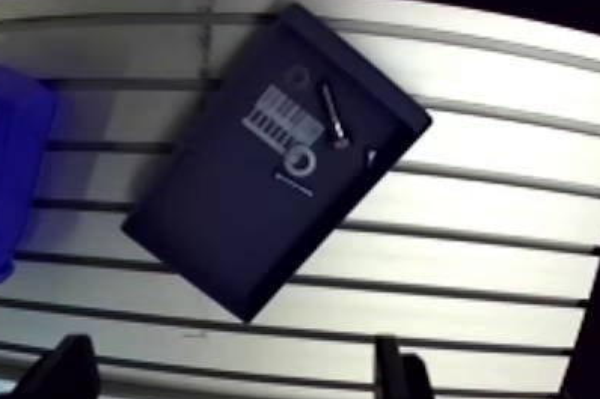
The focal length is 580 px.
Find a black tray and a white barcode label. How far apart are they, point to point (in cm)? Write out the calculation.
Black tray: at (232, 219), depth ≈ 43.6 cm
White barcode label: at (279, 122), depth ≈ 40.3 cm
Offset in the image plane ≈ 7.6 cm
Depth offset = 43.6 - 40.3 = 3.3 cm
Straight-line distance = sqrt(offset in the image plane^2 + depth offset^2) = sqrt(7.6^2 + 3.3^2) = 8.3 cm
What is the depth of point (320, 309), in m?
0.476
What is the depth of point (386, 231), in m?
0.449
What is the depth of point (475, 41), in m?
0.386
